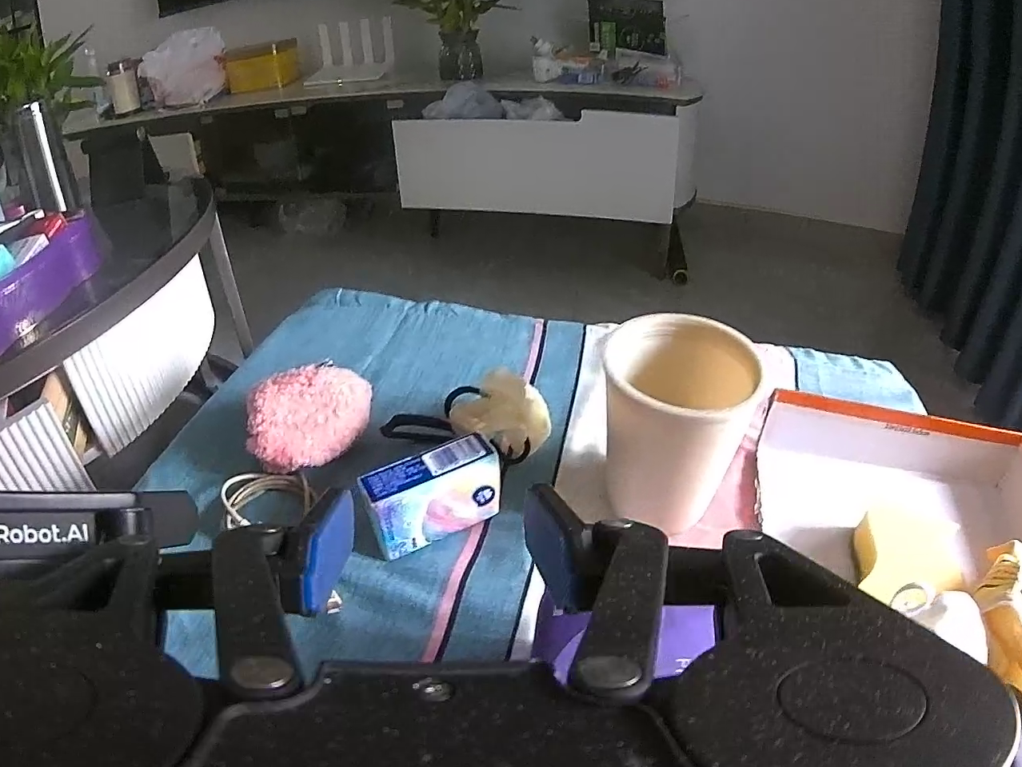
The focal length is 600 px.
Q: If this photo were rotated 180 degrees, would the tall cream cup located at 680,417 end up right of centre?
A: no
Q: Shove the tall cream cup located at 680,417 away from the pink fluffy pouch located at 309,417: does it go right or left in this picture?
A: right
Q: If this photo were printed and then turned round through a half circle, which side would the pink fluffy pouch located at 309,417 be on, left or right?
A: right
Q: If the gripper is at the image centre, which way, right or left, must it move in the image to get away from the orange box located at 912,493?
A: left
